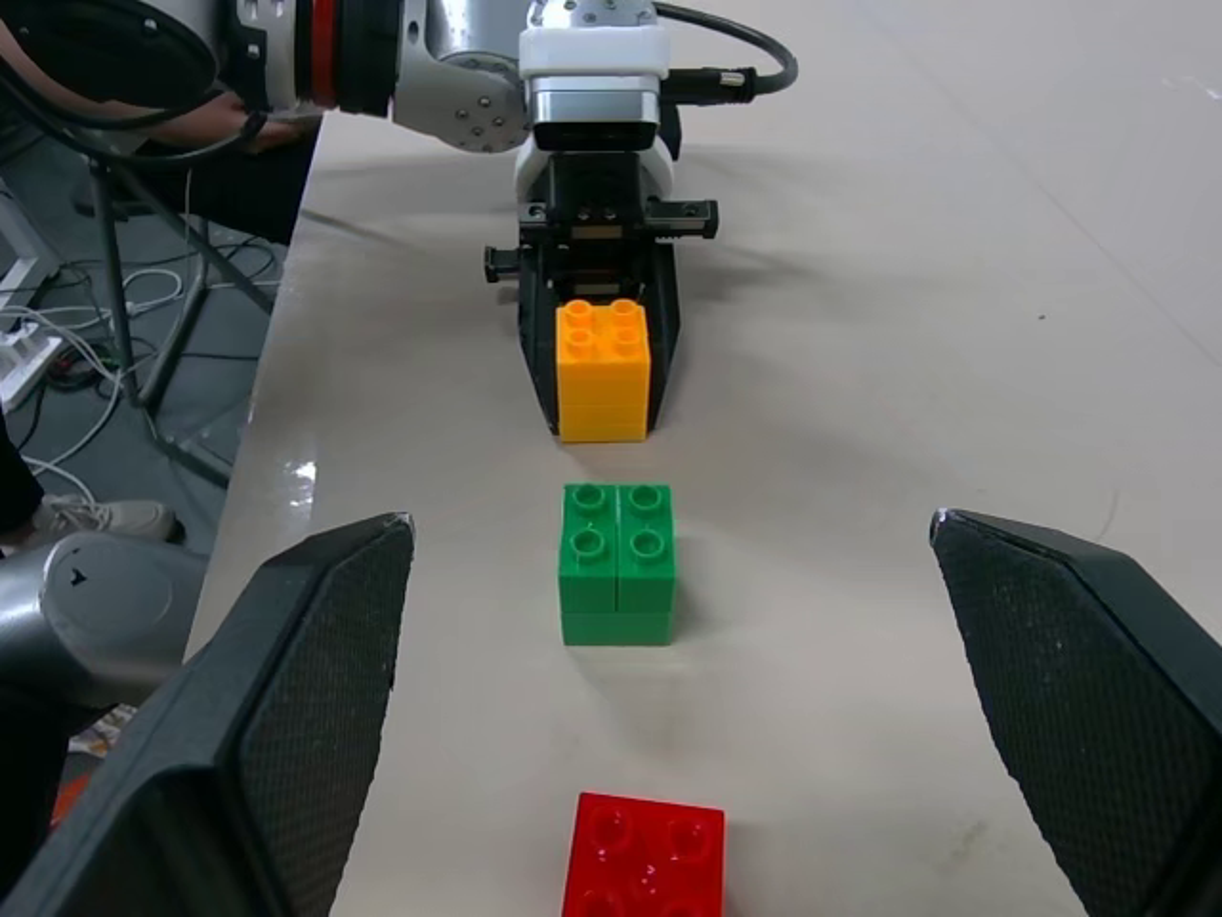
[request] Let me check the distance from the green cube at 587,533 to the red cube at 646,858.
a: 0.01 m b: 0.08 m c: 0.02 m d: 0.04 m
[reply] b
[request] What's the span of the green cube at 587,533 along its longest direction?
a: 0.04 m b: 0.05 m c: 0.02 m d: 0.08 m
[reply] a
